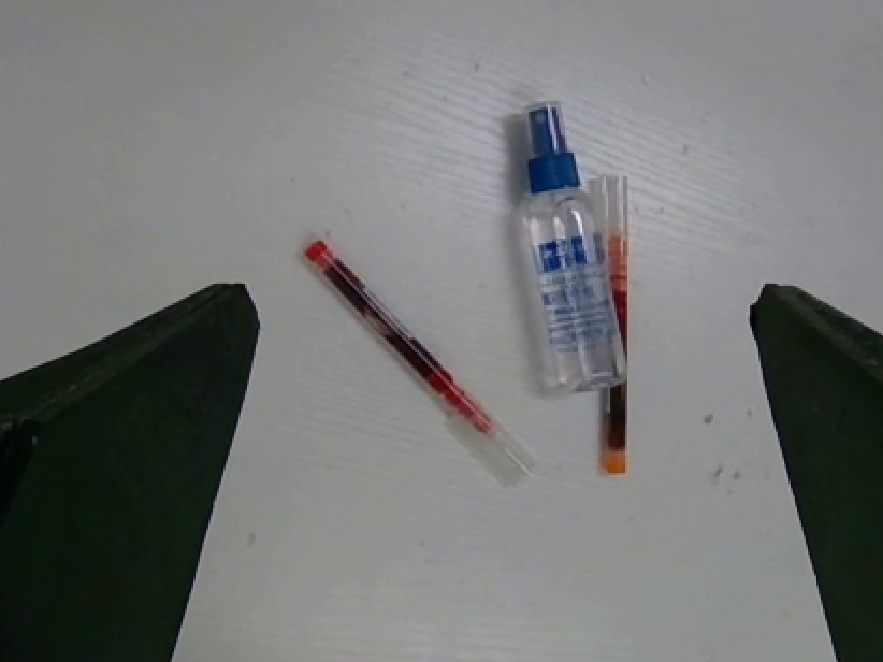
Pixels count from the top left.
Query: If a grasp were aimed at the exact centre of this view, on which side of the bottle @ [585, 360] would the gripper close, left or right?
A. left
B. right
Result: A
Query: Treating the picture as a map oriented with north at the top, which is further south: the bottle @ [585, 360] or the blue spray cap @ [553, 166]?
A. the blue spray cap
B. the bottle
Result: B
